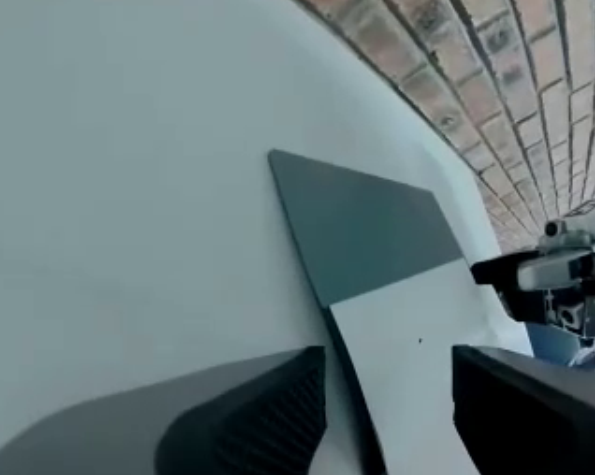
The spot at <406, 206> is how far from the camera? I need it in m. 0.224
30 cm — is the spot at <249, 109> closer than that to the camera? yes
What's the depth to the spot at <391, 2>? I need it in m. 0.209
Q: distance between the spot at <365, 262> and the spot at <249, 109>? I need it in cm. 10.6
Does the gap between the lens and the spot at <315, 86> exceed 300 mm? no
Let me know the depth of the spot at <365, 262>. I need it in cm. 16.1
